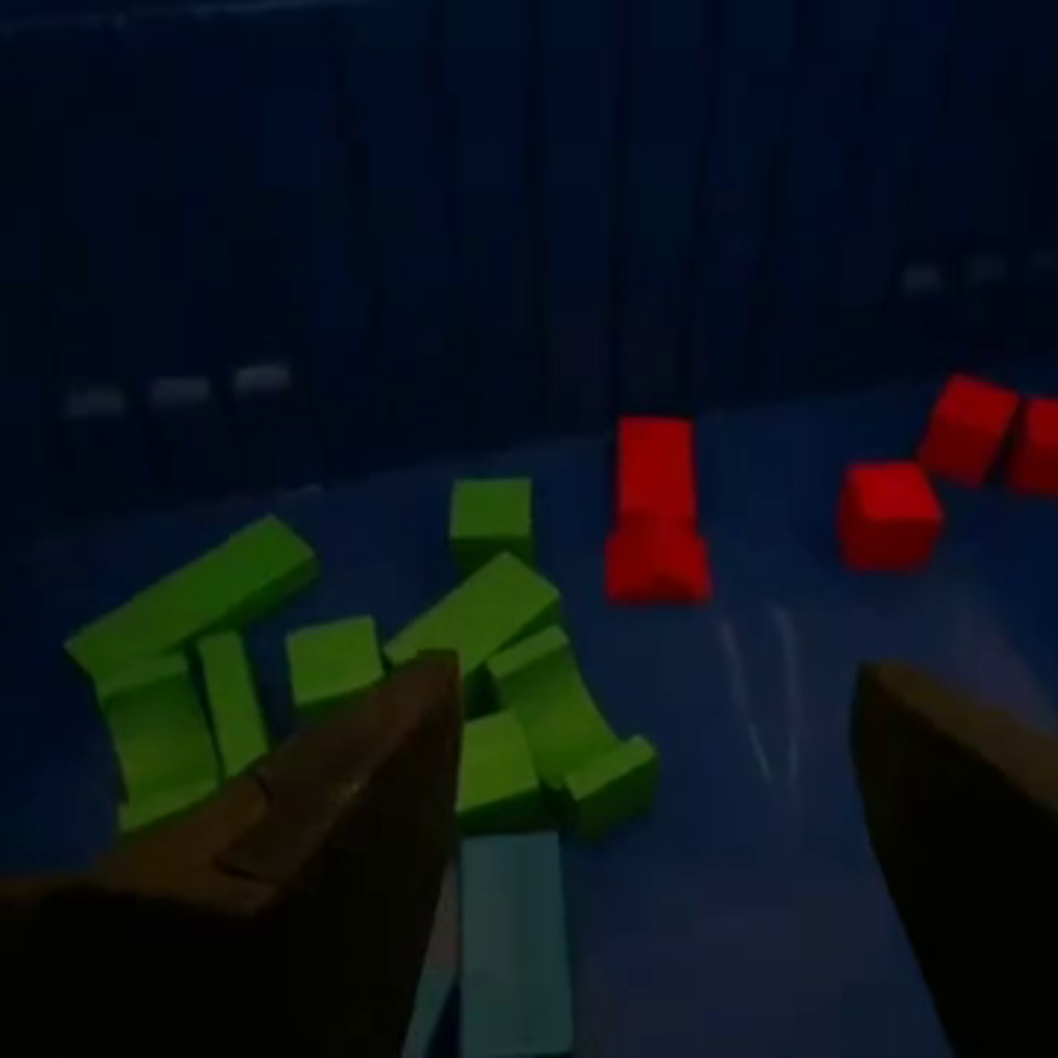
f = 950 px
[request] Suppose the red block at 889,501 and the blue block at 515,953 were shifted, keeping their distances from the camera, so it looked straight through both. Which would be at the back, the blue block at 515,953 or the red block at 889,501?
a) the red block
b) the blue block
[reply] a
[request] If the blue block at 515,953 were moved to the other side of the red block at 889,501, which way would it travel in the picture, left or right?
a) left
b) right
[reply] b
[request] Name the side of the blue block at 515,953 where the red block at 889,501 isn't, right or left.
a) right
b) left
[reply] b
